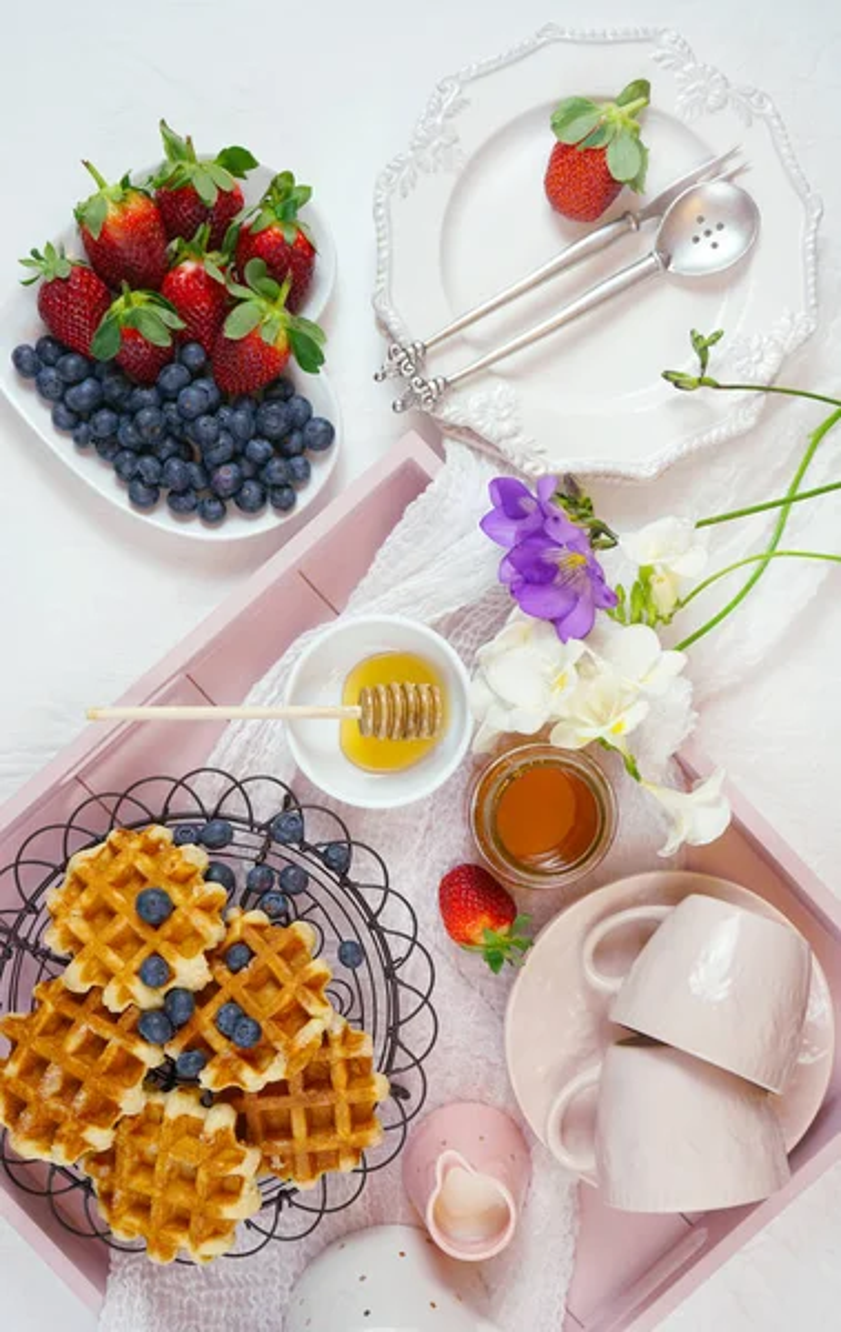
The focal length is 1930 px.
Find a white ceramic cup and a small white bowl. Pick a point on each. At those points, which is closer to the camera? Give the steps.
White ceramic cup: pixel (673, 1133), depth ≈ 82.0 cm
Small white bowl: pixel (329, 687), depth ≈ 92.2 cm
Comparison: 82.0 < 92.2
Closer to the camera: white ceramic cup
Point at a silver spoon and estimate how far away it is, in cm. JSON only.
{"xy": [677, 251], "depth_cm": 94.4}
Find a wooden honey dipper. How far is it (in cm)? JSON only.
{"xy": [371, 713], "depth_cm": 88.5}
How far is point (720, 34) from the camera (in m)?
0.97
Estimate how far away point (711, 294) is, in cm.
95.5
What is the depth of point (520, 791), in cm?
92.2
